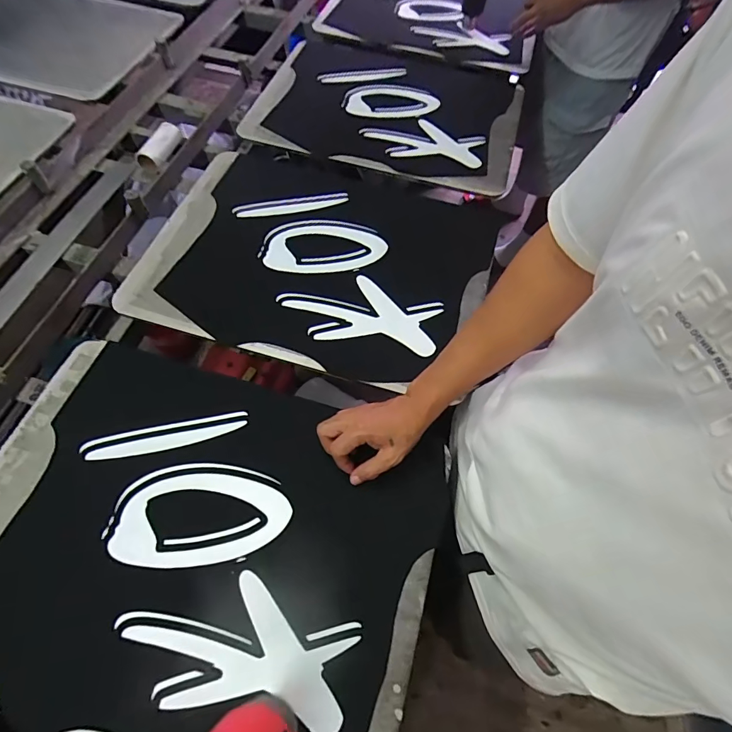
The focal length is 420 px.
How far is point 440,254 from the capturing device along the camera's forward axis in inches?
40.69

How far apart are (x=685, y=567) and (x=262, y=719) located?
0.312 metres

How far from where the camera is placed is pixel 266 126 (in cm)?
87.6

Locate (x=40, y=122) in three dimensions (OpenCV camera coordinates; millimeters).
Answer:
(-720, -539, 937)

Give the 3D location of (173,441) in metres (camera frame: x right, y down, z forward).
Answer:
(-0.251, 0.098, 0.552)

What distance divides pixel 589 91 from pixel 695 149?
1129mm

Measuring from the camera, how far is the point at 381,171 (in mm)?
818

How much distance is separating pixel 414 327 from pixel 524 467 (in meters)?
0.333

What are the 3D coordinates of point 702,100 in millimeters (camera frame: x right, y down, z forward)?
(185, -146, 232)

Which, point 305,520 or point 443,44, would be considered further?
point 443,44

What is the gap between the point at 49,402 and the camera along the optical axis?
57.4cm

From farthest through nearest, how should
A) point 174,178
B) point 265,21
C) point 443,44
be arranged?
point 265,21
point 443,44
point 174,178

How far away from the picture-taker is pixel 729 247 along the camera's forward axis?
0.188m

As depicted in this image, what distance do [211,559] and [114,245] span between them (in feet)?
1.804

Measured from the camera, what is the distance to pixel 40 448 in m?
0.542

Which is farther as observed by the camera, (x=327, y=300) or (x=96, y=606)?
(x=327, y=300)

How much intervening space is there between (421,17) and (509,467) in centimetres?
123.7

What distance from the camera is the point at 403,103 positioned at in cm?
92.0

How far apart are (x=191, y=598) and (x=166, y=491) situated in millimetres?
126

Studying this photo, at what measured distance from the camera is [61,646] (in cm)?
44.1

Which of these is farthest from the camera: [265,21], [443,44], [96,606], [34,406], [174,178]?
[265,21]

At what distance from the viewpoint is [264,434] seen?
56.9cm

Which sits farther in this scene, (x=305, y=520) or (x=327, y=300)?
(x=327, y=300)
